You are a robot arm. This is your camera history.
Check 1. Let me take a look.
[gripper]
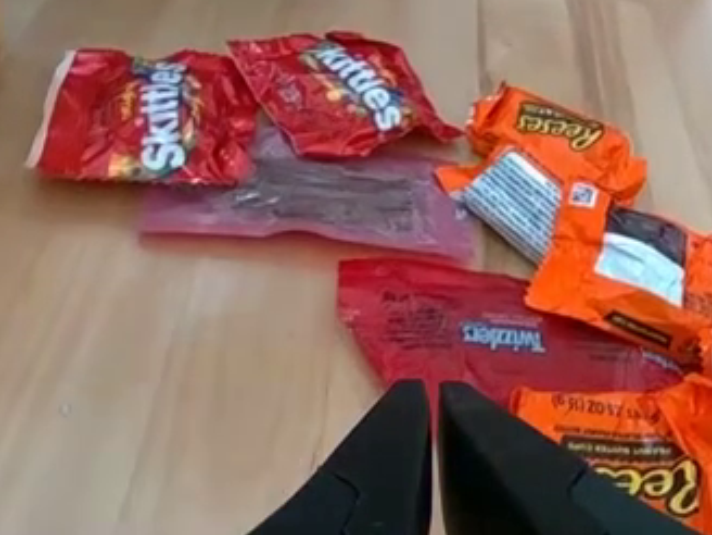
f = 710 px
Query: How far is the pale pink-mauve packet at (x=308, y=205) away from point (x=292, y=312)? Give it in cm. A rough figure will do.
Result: 4 centimetres.
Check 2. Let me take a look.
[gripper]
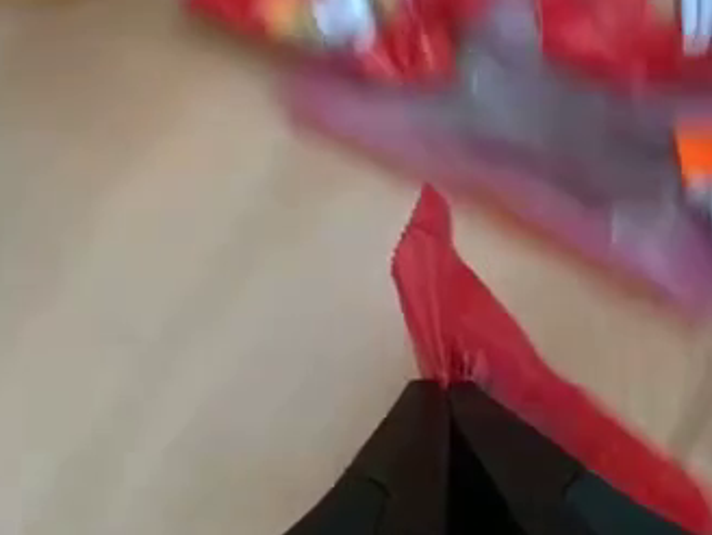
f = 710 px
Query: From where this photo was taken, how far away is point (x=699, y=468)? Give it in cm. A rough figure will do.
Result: 15 centimetres.
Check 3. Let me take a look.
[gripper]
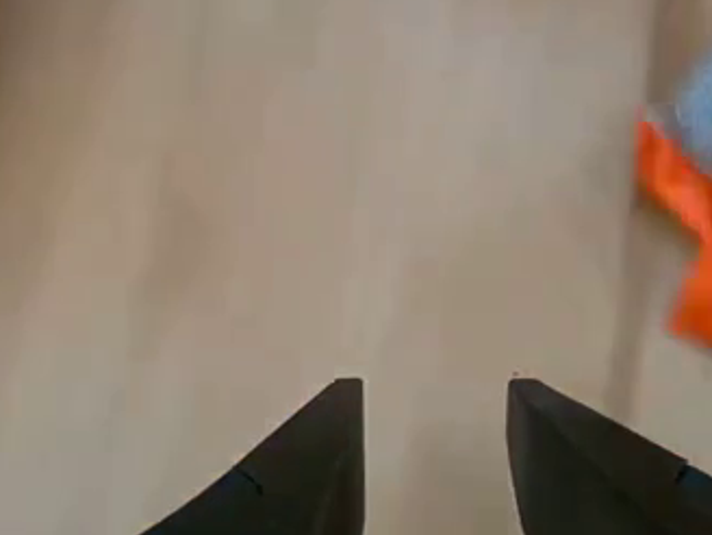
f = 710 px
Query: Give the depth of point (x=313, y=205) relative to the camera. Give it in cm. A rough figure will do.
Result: 17 centimetres.
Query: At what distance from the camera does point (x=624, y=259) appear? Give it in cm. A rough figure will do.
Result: 15 centimetres.
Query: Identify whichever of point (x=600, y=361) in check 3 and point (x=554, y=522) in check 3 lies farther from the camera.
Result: Point (x=600, y=361) in check 3.
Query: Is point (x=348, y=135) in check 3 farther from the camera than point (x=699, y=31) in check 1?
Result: No.
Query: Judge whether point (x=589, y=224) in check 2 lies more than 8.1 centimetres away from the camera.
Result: Yes.
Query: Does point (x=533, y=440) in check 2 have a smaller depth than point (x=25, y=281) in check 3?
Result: Yes.
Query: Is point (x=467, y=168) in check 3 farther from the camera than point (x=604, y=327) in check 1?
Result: No.
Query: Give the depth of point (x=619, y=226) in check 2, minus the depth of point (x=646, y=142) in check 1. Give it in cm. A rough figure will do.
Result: -14 centimetres.
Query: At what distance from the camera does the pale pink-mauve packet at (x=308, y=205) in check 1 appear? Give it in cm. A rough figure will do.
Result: 24 centimetres.
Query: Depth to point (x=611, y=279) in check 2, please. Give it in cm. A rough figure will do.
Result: 16 centimetres.
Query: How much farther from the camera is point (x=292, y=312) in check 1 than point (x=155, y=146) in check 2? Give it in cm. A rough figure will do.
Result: 5 centimetres.
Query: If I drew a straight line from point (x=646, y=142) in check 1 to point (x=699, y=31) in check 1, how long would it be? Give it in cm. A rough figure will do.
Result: 11 centimetres.
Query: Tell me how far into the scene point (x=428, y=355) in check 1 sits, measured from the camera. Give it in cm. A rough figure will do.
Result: 21 centimetres.
